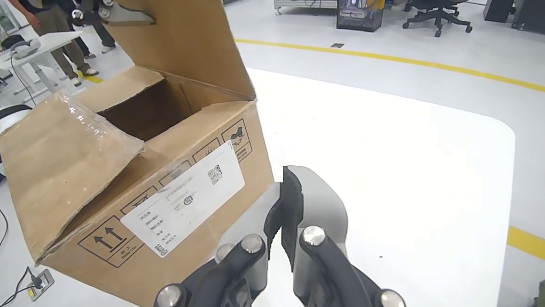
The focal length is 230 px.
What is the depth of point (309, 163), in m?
0.407
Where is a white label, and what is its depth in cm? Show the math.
Position in the image: (174, 212)
Edge pixels: (140, 239), (239, 166)
Apparent size = sqrt((239 - 140)^2 + (239 - 166)^2) = 123 px
Real size ≈ 12.6 cm
Depth = focal length * real size / apparent size = 230 * 12.6 / 123 = 23.6 cm
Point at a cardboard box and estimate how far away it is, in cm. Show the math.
Position in the image: (126, 145)
Edge pixels: (54, 268), (231, 36)
Apparent size = sqrt((231 - 54)^2 + (268 - 36)^2) = 292 px
Real size ≈ 24.1 cm
Depth = focal length * real size / apparent size = 230 * 24.1 / 292 = 19.0 cm
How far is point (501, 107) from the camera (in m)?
1.380
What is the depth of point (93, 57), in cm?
308.9
